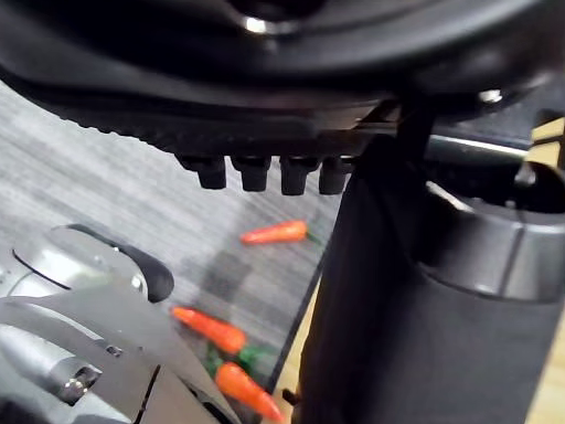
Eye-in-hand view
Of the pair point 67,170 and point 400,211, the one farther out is point 67,170.
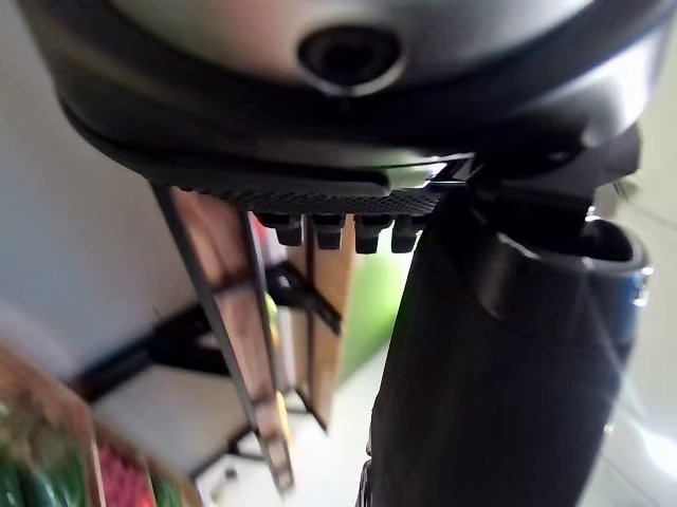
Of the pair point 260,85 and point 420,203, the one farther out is point 420,203.
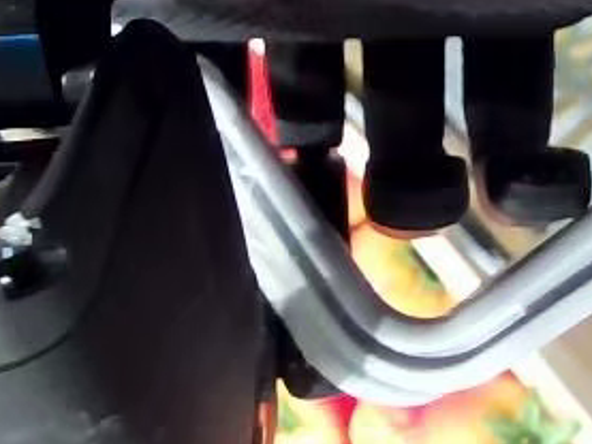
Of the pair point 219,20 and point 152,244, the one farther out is point 219,20.
